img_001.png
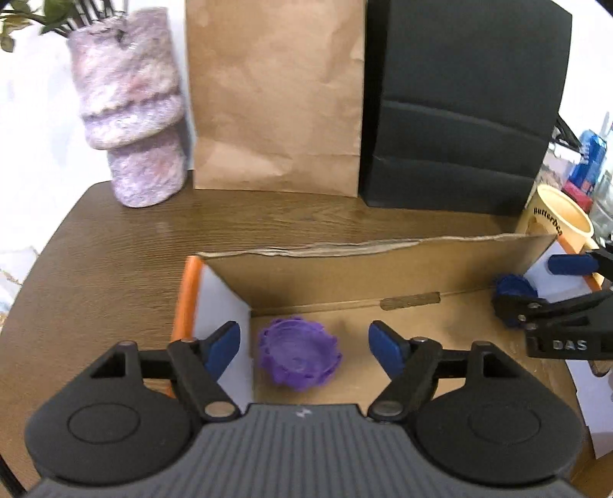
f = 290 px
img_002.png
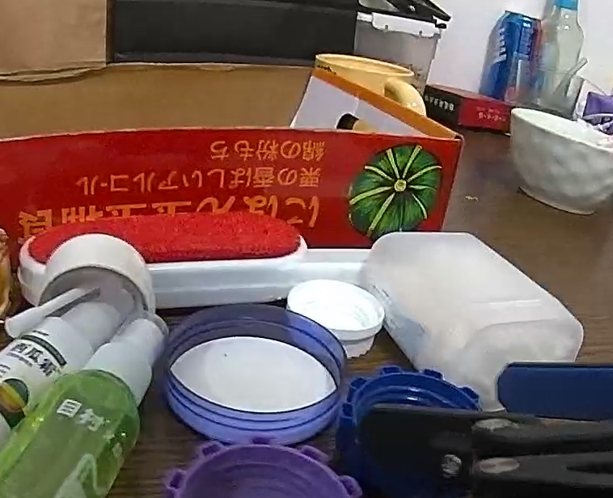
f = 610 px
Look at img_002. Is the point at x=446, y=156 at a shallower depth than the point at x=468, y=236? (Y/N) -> N
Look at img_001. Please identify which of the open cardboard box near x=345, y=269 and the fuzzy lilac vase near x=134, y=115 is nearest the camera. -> The open cardboard box
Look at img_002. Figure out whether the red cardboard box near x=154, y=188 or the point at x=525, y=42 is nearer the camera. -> The red cardboard box near x=154, y=188
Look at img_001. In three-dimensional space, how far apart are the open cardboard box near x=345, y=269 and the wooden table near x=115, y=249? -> 0.247 meters
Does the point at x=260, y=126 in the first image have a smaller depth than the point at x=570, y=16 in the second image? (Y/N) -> Y
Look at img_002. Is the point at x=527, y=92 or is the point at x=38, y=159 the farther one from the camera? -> The point at x=527, y=92
